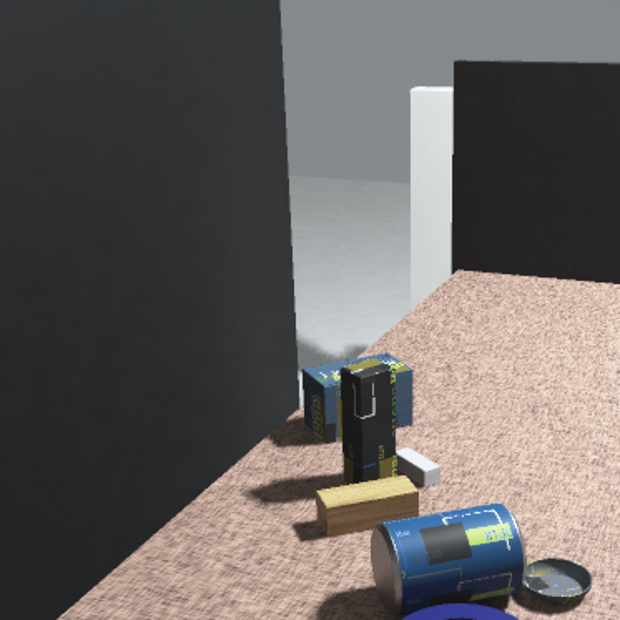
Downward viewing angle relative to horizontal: 18°
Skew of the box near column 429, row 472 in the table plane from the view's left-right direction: 59°
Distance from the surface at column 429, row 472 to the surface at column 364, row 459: 6.8 centimeters
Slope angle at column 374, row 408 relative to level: 90°
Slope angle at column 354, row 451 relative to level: 90°
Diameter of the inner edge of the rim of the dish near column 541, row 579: 5.6 centimeters
